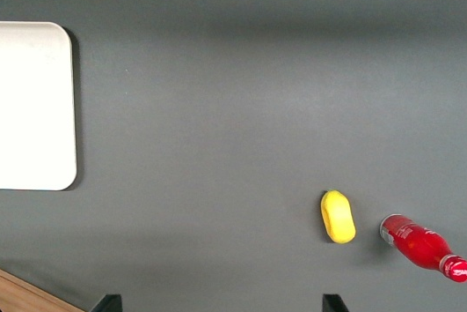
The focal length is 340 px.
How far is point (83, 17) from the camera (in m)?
0.522
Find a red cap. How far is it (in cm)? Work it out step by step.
Position in the image: (456, 268)
Opposite edges: (451, 279), (461, 257)
Span in pixels = √((461 − 451)² + (279 − 257)²) = 24 px
True span ≈ 2.8 cm
Depth = focal length × true span ÷ span in pixels = 340 × 2.8 ÷ 24 = 39.7 cm
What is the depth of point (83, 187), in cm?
55.7
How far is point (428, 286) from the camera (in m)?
0.575
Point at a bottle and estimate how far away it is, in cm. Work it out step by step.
Position in the image: (420, 243)
Opposite edges: (417, 265), (435, 231)
Span in pixels = √((435 − 417)² + (265 − 231)²) = 38 px
True span ≈ 5.1 cm
Depth = focal length × true span ÷ span in pixels = 340 × 5.1 ÷ 38 = 45.6 cm
